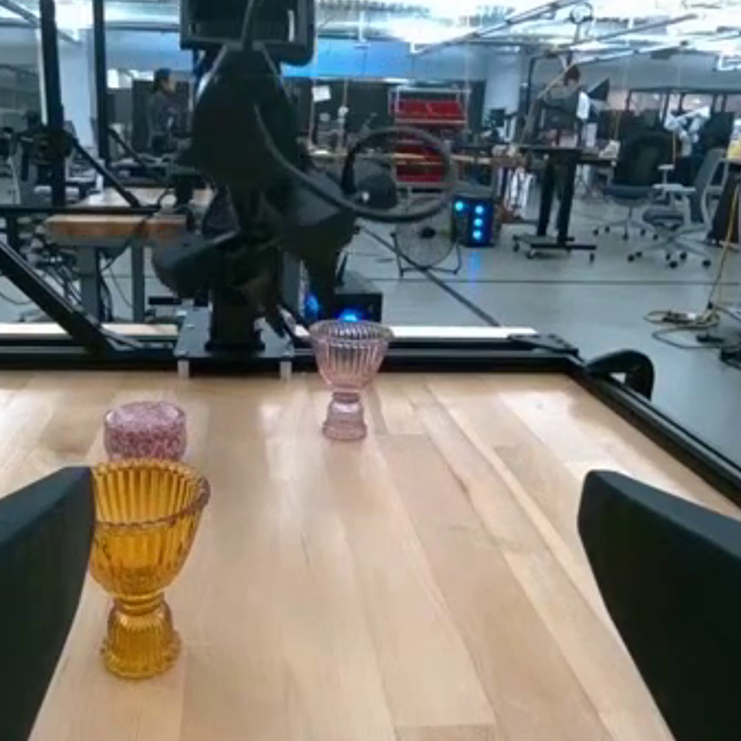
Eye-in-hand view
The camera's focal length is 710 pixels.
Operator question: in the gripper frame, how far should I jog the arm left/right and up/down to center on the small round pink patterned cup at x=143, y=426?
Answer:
Left 11.1 centimetres, then down 15.9 centimetres.
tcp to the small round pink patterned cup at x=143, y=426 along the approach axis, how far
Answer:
About 38.2 centimetres.
